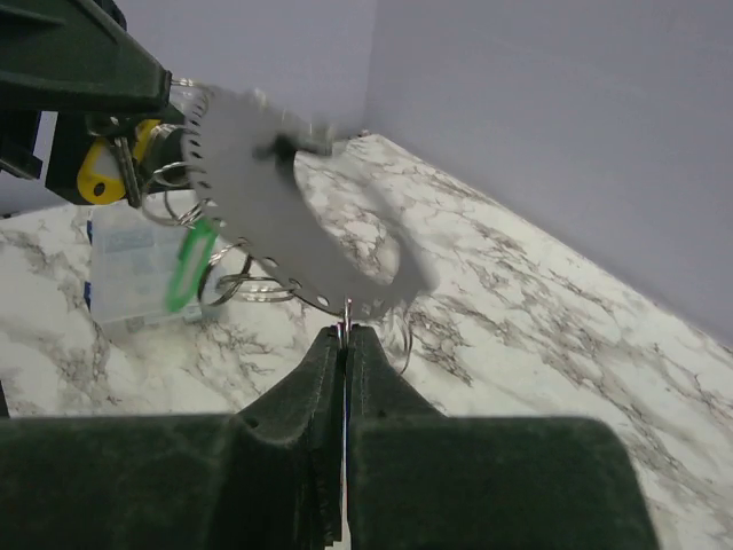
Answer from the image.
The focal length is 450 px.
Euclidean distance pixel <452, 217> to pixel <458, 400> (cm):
35.2
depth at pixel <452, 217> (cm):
72.8
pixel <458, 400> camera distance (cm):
45.9
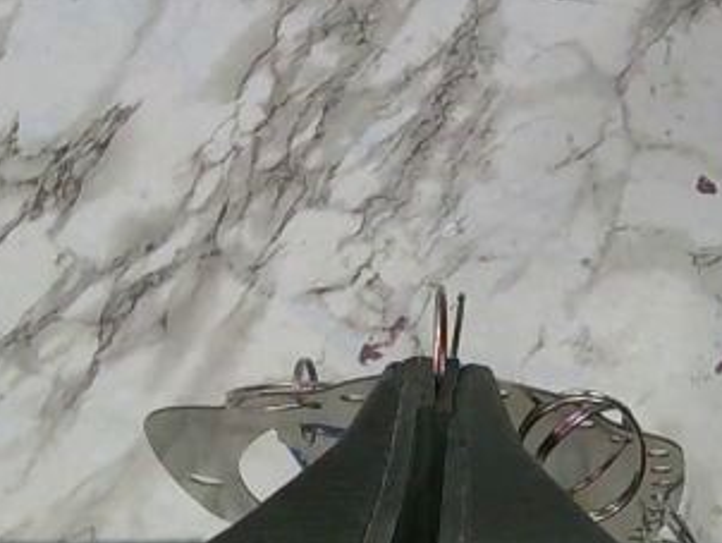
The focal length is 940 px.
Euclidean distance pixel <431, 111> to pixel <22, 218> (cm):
18.3
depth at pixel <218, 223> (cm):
40.6
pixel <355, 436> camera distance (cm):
11.2
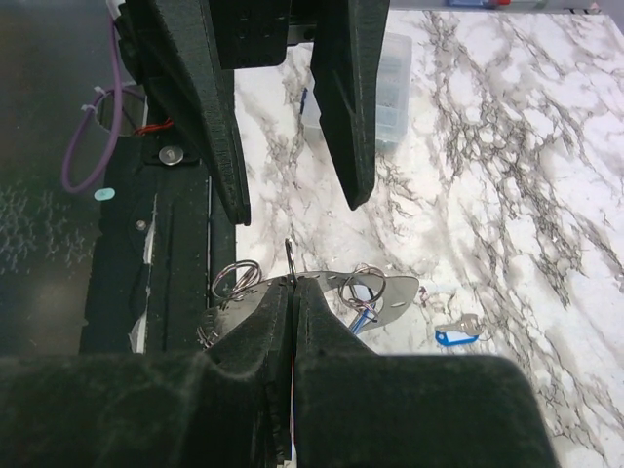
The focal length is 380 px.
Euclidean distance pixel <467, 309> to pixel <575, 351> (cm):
12.6
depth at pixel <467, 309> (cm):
43.1
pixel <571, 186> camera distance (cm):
52.4
